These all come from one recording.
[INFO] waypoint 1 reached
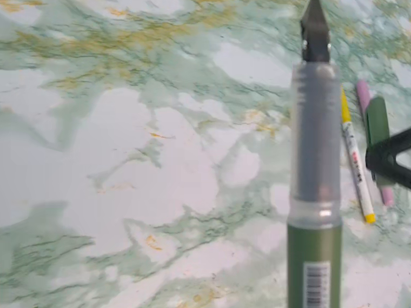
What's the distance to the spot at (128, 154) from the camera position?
Approximately 0.270 m.

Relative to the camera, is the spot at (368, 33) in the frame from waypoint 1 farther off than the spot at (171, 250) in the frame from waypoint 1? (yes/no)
Yes.

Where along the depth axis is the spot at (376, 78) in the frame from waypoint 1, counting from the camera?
Approximately 0.414 m.

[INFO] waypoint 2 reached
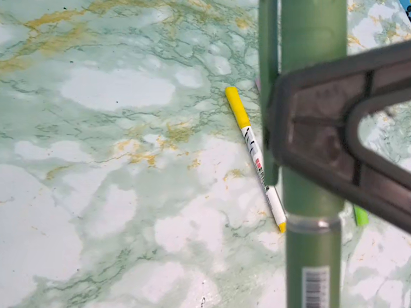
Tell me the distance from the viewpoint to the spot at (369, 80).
Approximately 0.057 m.

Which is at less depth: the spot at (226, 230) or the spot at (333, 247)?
The spot at (333, 247).

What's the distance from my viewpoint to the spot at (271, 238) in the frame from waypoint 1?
Approximately 0.287 m.

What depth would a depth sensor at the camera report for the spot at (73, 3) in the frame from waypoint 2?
Approximately 0.346 m.

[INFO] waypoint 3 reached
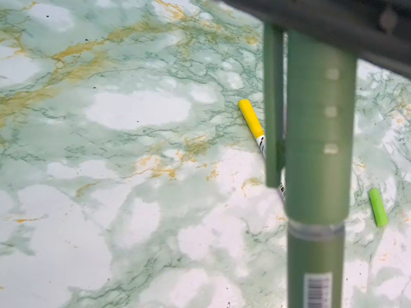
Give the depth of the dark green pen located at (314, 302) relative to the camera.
Approximately 0.065 m.

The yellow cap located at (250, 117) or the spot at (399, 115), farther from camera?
The spot at (399, 115).

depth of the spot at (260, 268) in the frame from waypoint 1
Approximately 0.275 m.

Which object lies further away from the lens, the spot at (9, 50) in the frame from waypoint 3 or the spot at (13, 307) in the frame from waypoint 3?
The spot at (9, 50) in the frame from waypoint 3.

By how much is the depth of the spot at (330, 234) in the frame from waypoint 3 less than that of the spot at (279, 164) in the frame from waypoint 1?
0.250 m.

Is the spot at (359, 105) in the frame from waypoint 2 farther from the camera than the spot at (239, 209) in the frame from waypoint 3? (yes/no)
No.

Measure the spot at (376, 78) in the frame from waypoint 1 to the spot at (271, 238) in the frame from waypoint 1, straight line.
Approximately 0.252 m.

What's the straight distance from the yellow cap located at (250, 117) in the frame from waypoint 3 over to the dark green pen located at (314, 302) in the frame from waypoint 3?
Approximately 0.305 m.

